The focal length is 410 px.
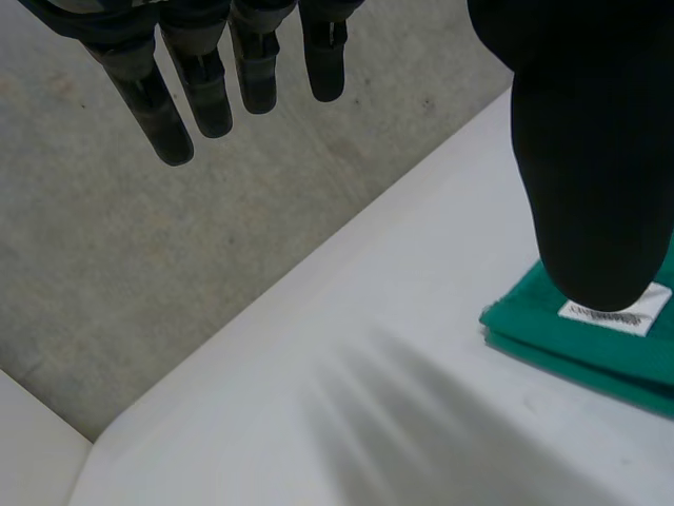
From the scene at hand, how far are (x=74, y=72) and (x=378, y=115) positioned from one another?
18.01 inches

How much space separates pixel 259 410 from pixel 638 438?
0.288m

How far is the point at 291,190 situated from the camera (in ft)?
2.233

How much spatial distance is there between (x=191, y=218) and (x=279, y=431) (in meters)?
0.410

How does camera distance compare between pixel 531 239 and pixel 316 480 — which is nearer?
pixel 316 480

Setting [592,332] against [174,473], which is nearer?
[592,332]

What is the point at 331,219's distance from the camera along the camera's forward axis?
0.709 metres

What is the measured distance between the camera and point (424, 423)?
239mm

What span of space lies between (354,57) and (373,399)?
23.12 inches

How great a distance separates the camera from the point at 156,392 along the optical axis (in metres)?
0.613

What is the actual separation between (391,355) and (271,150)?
0.452 metres

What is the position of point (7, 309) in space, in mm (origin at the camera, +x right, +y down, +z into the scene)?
(-463, 74, 574)

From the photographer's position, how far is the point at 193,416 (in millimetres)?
453

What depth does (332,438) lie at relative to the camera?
0.279 m

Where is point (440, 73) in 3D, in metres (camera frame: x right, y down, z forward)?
(0.184, -0.329, 0.739)

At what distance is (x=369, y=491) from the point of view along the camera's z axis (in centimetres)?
22.5

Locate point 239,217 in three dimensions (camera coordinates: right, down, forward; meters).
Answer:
(-0.157, -0.062, 0.660)

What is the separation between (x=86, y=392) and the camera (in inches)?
24.40

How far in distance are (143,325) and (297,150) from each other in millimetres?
366

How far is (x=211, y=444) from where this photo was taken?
377 millimetres

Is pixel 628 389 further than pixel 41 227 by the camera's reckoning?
No

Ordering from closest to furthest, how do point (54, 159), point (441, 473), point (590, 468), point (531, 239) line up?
point (590, 468)
point (441, 473)
point (531, 239)
point (54, 159)

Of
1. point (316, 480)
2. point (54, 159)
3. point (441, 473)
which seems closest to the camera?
point (441, 473)
